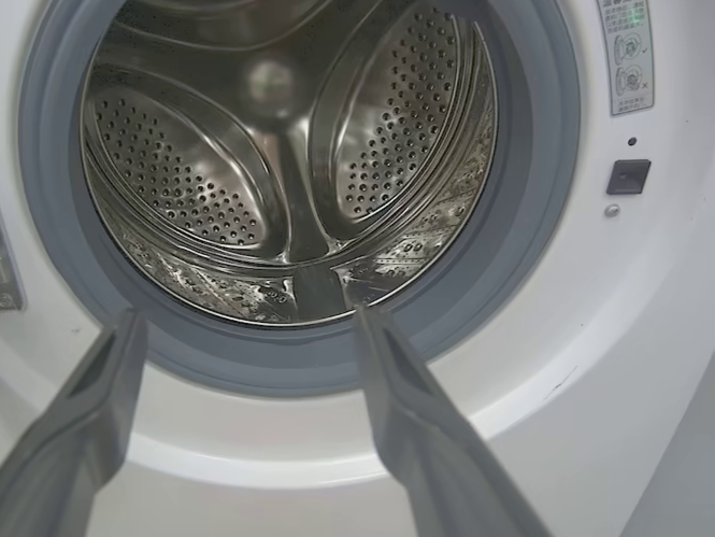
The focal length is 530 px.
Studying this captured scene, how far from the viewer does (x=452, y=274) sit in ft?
1.40

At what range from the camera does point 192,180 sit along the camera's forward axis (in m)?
0.71

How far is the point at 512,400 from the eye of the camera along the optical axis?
0.44m

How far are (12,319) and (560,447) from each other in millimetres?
439

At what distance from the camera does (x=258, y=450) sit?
17.23 inches

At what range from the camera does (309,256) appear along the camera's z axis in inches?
31.10

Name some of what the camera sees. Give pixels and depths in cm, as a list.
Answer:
- drum (285, 122): 68.6 cm

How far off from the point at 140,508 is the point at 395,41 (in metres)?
0.59

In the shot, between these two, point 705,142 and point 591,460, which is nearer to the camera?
point 705,142

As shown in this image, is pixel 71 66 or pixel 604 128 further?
pixel 604 128

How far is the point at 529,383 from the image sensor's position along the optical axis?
0.44 m

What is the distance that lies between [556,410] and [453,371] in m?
0.09

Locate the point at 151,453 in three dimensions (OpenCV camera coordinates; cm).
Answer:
(-16.8, 15.2, 40.9)

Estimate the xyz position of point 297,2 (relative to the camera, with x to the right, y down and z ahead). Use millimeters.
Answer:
(-70, -306, 620)

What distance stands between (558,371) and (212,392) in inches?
10.41

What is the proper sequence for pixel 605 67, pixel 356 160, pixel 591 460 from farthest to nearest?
pixel 356 160 > pixel 591 460 > pixel 605 67

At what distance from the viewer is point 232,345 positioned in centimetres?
41.5

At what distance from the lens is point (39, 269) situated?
331 millimetres
